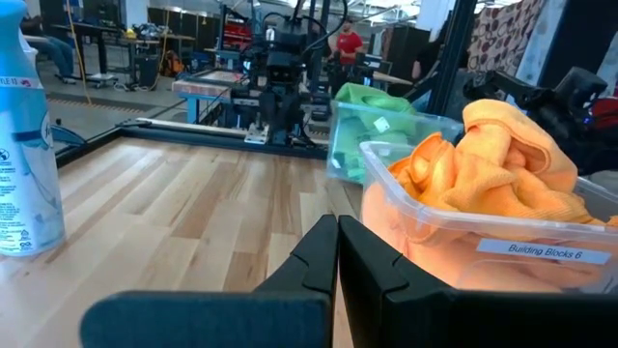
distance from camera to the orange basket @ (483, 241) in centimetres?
22.9
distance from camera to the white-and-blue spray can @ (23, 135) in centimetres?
28.7
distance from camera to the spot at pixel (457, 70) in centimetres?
71.2
